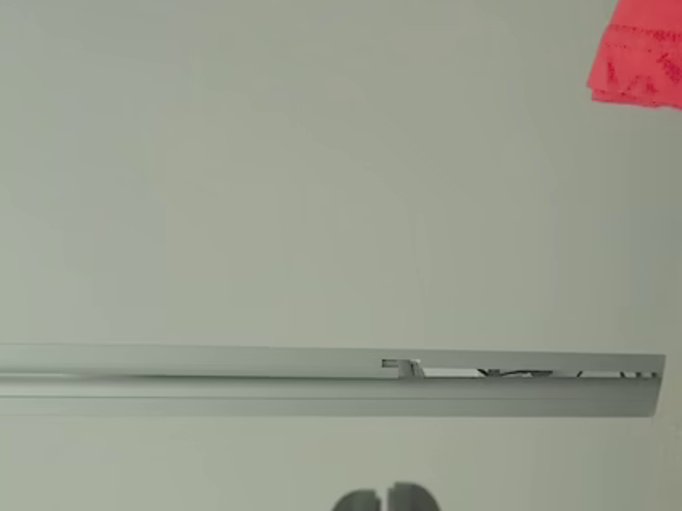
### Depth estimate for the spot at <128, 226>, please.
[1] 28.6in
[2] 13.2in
[1] 28.6in

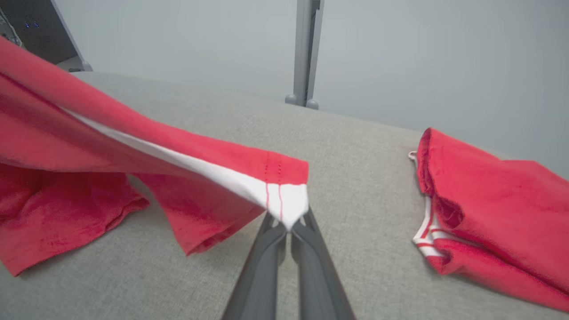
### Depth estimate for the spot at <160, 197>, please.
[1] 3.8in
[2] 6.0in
[2] 6.0in

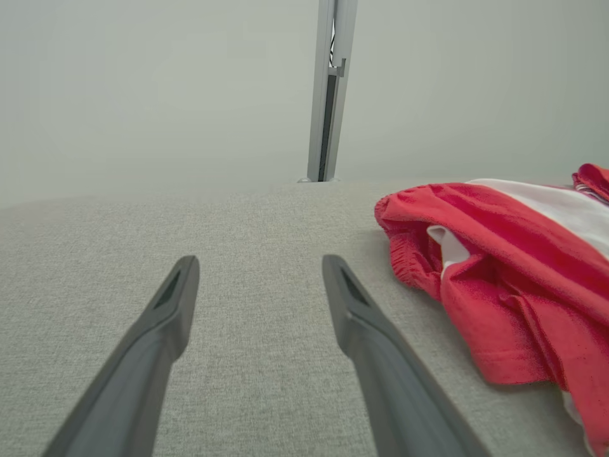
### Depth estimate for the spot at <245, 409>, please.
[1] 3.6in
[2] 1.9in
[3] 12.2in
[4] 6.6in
[4] 6.6in

